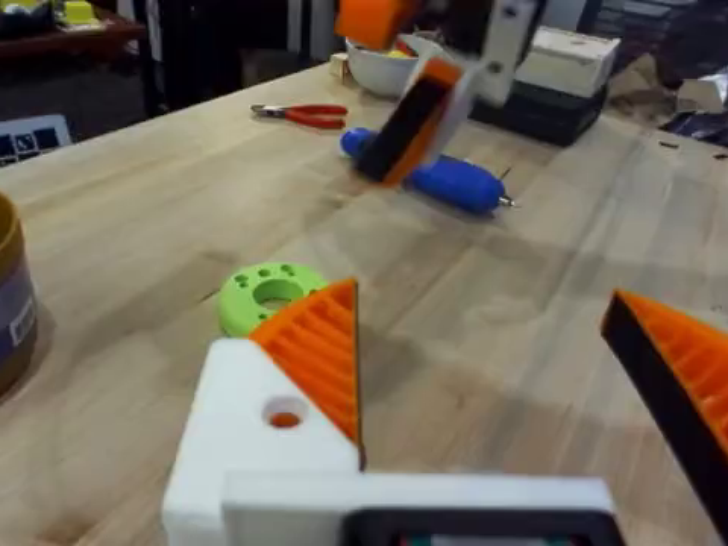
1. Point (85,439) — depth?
12.8 inches
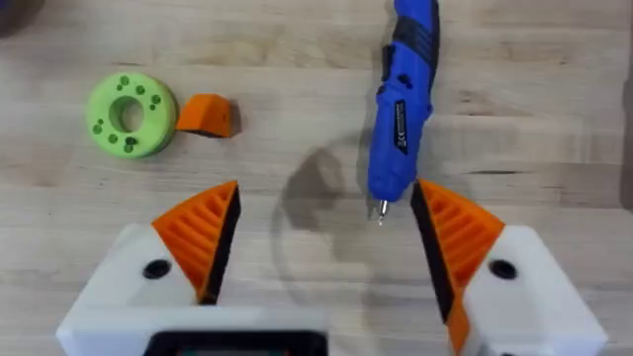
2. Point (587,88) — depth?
14.7 inches
